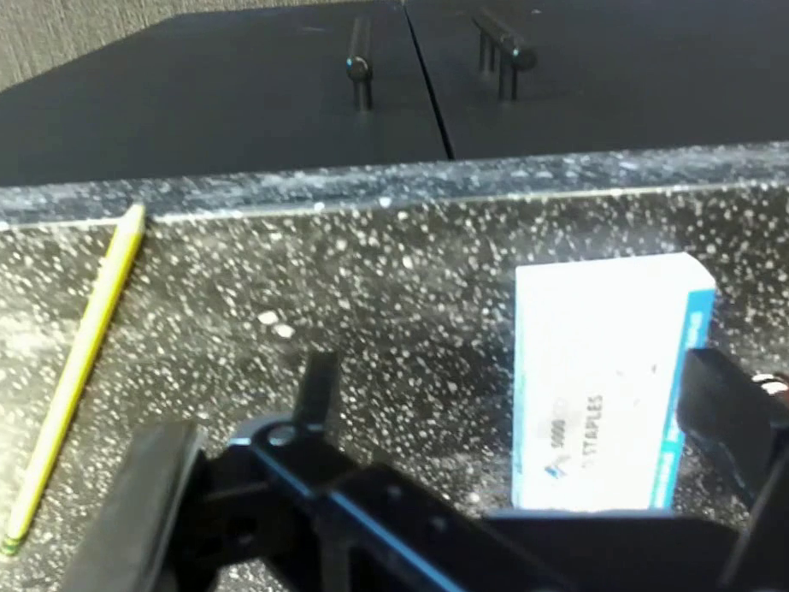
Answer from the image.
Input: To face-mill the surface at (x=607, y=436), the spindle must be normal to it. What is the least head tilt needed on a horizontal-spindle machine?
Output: 86 degrees
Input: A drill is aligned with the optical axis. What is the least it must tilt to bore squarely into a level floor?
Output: 29 degrees
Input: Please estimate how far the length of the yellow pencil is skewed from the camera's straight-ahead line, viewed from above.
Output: 31 degrees
